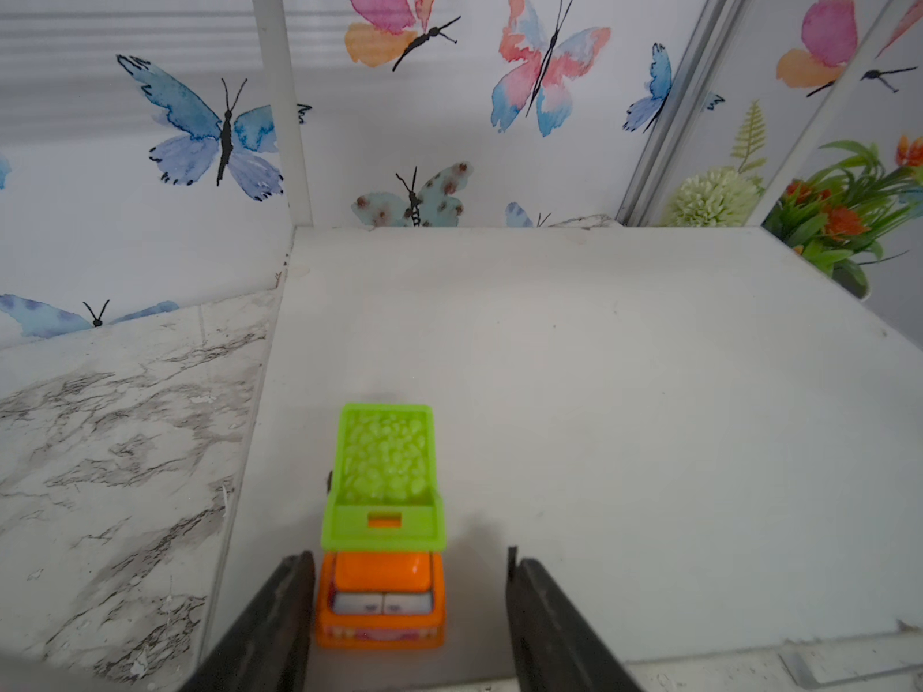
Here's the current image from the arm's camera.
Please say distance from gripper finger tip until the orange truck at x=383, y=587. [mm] approximately 18 mm
